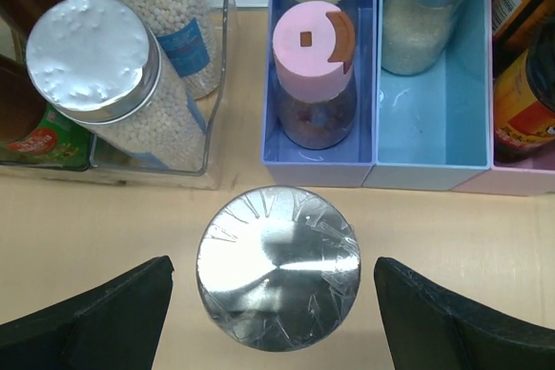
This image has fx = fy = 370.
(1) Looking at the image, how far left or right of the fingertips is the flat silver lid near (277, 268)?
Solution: Right 0.2 centimeters
